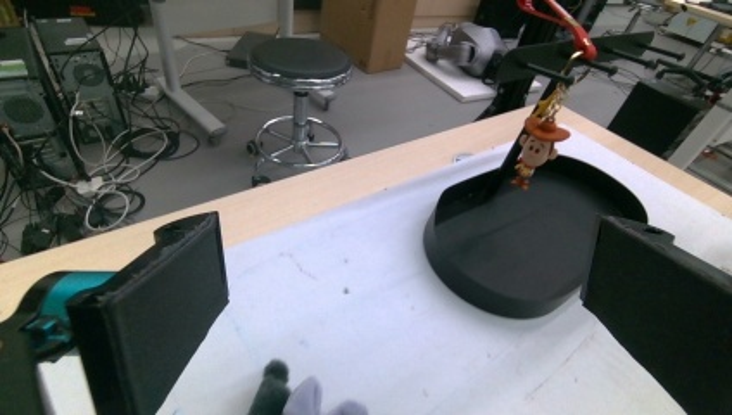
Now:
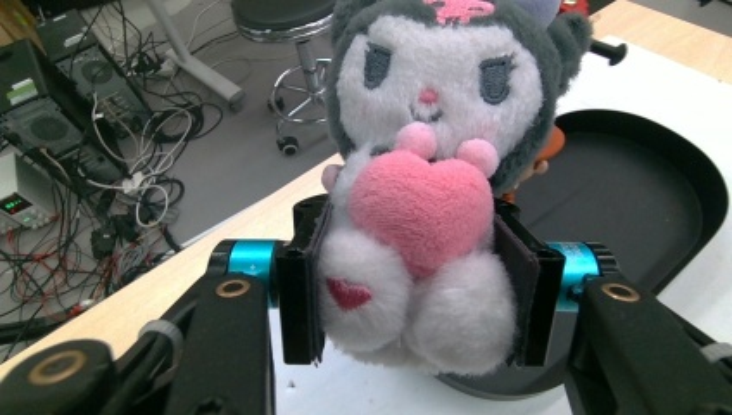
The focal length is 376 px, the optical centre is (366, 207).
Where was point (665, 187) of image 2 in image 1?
[607, 214]
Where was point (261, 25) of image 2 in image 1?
[273, 69]
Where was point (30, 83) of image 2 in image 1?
[21, 64]
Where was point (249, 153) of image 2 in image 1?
[220, 183]
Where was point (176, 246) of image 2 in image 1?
hidden
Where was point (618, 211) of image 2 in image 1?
[579, 222]
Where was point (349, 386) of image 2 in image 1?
[393, 299]
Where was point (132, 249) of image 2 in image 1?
hidden
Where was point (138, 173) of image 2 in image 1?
[98, 178]
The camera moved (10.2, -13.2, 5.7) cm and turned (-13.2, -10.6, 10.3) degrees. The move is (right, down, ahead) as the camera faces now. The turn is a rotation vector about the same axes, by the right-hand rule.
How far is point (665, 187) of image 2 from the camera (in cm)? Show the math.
Match in image 1: (607, 214)
Lens distortion: small
With the camera's turn undone = (607, 214) rotated by (13.2, 10.6, -10.3) degrees = (721, 61)
Parallax in y = 61 - 187 = -126 px
Pixels from centre = 61 - 207 = -146 px
Depth = (focal length * move down - pixels from centre * move ahead) / parallax = (376 * (-13.2) - (-146) * 5.7) / (-126) = (-4963.2 - (-832.2)) / (-126) = -4131 / (-126) = 32.8 cm
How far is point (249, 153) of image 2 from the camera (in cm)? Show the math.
Match in image 1: (220, 183)
Lens distortion: small
With the camera's turn undone = (220, 183) rotated by (13.2, 10.6, -10.3) degrees = (282, 118)
Parallax in y = 118 - 153 = -35 px
Pixels from centre = 118 - 207 = -89 px
Depth = (focal length * move down - pixels from centre * move ahead) / parallax = (376 * (-13.2) - (-89) * 5.7) / (-35) = (-4963.2 - (-507.3)) / (-35) = -4455.9 / (-35) = 127.3 cm
